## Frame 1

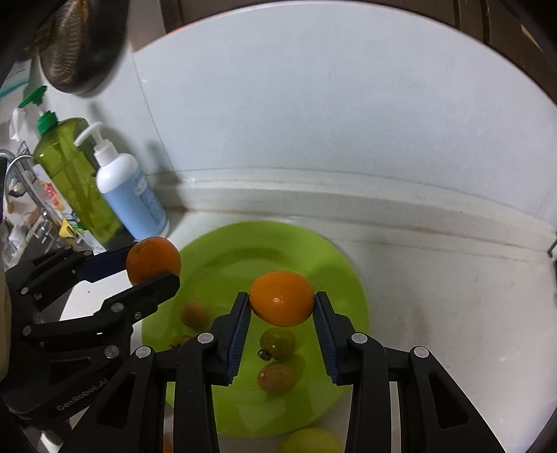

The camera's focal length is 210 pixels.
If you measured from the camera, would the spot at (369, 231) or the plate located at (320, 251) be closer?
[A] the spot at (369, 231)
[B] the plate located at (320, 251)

B

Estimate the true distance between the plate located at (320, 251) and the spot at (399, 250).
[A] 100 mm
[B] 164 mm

A

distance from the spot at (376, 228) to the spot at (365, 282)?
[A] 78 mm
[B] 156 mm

A

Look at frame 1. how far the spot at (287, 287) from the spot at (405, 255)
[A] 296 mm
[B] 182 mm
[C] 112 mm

B

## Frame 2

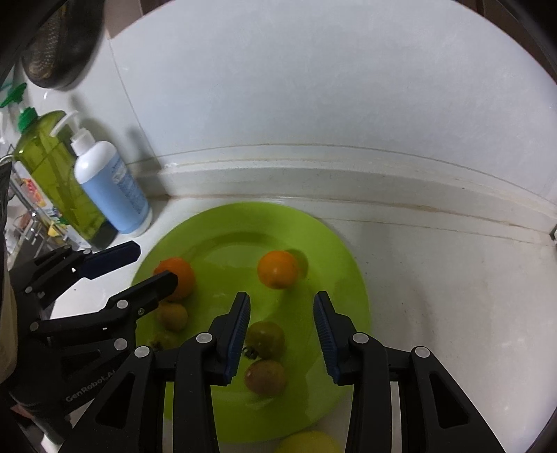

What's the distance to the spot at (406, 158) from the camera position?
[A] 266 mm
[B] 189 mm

B

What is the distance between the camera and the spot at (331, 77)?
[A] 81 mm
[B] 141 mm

B

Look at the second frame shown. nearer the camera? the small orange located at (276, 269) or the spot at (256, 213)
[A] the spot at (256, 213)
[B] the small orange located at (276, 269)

B

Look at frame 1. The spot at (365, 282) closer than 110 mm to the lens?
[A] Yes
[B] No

B

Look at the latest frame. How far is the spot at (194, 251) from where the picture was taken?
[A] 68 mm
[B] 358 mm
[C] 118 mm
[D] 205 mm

D

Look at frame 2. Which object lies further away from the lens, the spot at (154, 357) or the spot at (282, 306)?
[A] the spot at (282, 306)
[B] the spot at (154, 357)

A

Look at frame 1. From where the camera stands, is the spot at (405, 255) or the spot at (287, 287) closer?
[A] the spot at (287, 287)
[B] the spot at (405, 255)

A

